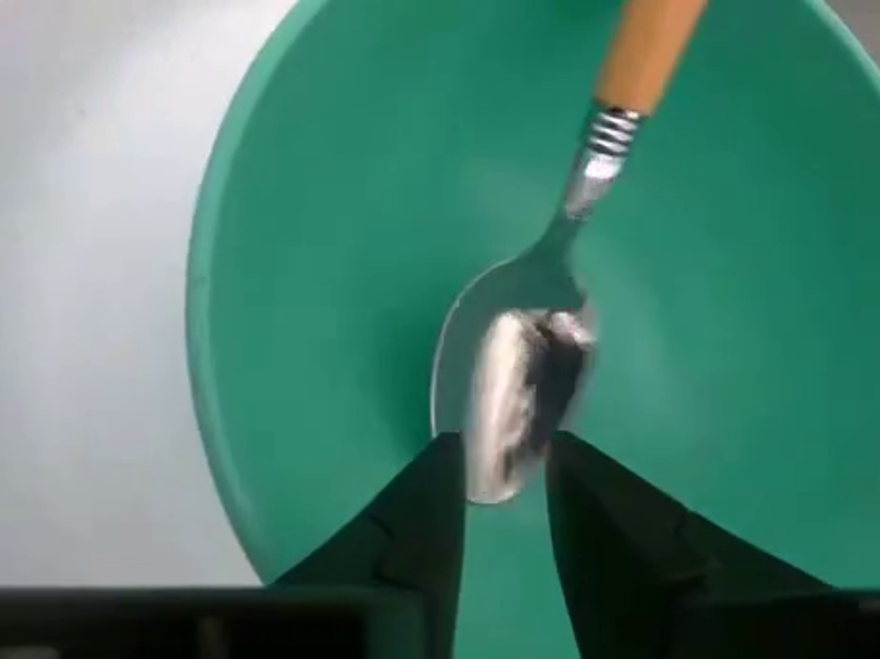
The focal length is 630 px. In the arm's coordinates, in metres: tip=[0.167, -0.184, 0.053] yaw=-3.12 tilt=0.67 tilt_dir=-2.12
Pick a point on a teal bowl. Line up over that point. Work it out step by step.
Teal bowl: pixel (325, 250)
Spot straight below the gripper: (504, 456)
Error right in the image ≈ -0.030 m
Error up in the image ≈ 0.040 m
Image right, in the arm's axes = (cos(yaw), sin(yaw)) = (cos(-3.12), sin(-3.12)) = (-1.000, -0.022)
Image up, in the arm's axes = (-sin(yaw), cos(yaw)) = (0.022, -1.000)
Move = error right × image right + error up × image up = -0.030 × (-1.000, -0.022) + 0.040 × (0.022, -1.000) = (0.031, -0.039) m
New position = tip + move = (0.167, -0.184) + (0.031, -0.039) = (0.198, -0.223) m
Length of the move = √(0.031² + (-0.039)²) = 0.050 m
Already lined up (within 0.02 m)? 0.050 ≥ 0.02, so no
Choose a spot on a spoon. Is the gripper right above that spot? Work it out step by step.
Spoon: pixel (521, 385)
Spot straight below the gripper: (504, 456)
Error right in the image ≈ 0.002 m
Error up in the image ≈ 0.013 m
Image right, in the arm's axes = (cos(yaw), sin(yaw)) = (cos(-3.12), sin(-3.12)) = (-1.000, -0.022)
Image up, in the arm's axes = (-sin(yaw), cos(yaw)) = (0.022, -1.000)
Move = error right × image right + error up × image up = 0.002 × (-1.000, -0.022) + 0.013 × (0.022, -1.000) = (-0.002, -0.013) m
New position = tip + move = (0.167, -0.184) + (-0.002, -0.013) = (0.165, -0.197) m
Length of the move = √((-0.002)² + (-0.013)²) = 0.013 m
Lined up (within 0.02 m)? 0.013 < 0.02, so yes
